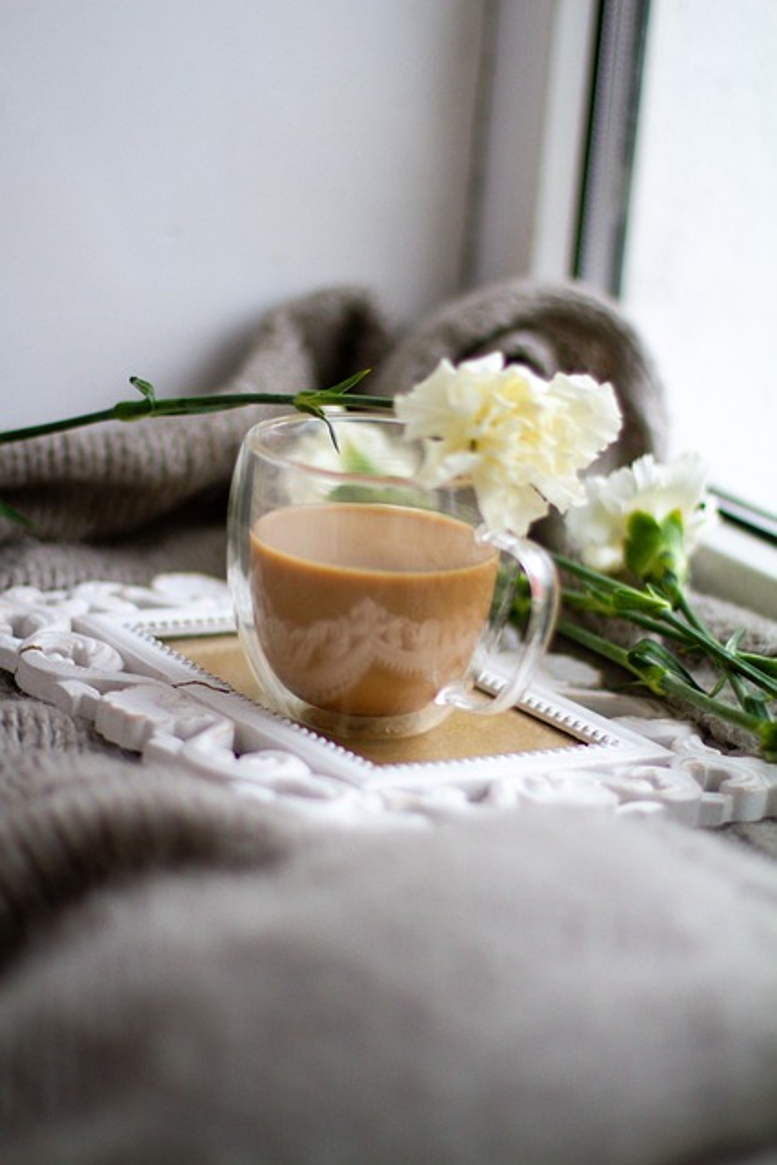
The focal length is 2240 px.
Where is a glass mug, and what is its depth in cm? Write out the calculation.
Location: (373, 581)
Edges: (242, 450), (504, 709)
Span in the image = √((504 − 242)² + (709 − 450)²) = 368 px
Real span ≈ 12.2 cm
Depth = focal length × real span ÷ span in the image = 2240 × 12.2 ÷ 368 = 74.3 cm
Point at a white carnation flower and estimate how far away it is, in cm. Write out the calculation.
Location: (510, 434)
Edges: (395, 412), (601, 450)
Span in the image = √((601 − 395)² + (450 − 412)²) = 209 px
Real span ≈ 6.5 cm
Depth = focal length × real span ÷ span in the image = 2240 × 6.5 ÷ 209 = 69.7 cm
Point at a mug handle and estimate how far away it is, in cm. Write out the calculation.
Location: (499, 621)
Edges: (483, 714), (535, 543)
Span in the image = √((535 − 483)² + (714 − 543)²) = 179 px
Real span ≈ 5.9 cm
Depth = focal length × real span ÷ span in the image = 2240 × 5.9 ÷ 179 = 73.8 cm
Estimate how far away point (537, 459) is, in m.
0.701
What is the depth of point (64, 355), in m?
0.989
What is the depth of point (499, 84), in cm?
108.5
